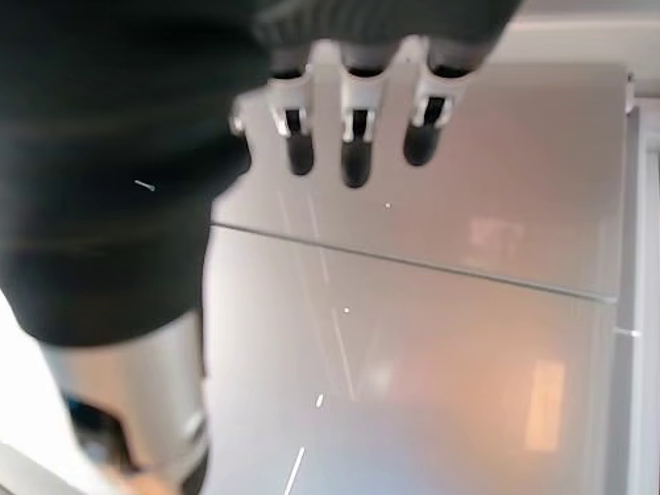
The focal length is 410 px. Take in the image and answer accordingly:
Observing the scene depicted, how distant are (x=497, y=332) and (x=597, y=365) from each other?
9.4 centimetres

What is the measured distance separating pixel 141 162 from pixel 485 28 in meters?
0.07

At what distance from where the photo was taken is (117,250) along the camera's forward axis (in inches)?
2.55

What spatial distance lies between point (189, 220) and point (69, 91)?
0.03 meters

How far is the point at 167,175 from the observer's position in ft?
0.21

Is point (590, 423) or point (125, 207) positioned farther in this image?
point (590, 423)

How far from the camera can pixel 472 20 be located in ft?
0.27

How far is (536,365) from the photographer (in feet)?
1.42

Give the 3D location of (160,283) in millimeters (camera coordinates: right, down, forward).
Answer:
(-30, 6, 71)

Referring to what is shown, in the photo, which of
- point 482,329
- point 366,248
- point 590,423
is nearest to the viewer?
point 590,423

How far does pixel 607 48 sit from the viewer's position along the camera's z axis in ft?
2.14

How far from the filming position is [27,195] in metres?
0.06

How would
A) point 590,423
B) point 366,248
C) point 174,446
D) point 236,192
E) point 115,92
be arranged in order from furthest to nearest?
point 236,192 > point 366,248 > point 590,423 > point 174,446 > point 115,92

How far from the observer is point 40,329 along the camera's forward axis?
6.7 centimetres

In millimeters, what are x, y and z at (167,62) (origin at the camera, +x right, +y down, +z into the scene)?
(-22, -25, 56)

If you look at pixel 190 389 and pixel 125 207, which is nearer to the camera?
pixel 125 207

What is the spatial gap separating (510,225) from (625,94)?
0.961 feet

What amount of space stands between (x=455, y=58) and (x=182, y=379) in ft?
0.42

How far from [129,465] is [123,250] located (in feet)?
0.15

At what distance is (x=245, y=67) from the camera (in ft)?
0.21

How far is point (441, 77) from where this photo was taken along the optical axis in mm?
157

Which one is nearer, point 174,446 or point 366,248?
point 174,446

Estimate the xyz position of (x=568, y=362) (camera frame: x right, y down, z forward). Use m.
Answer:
(0.239, 0.117, 0.432)
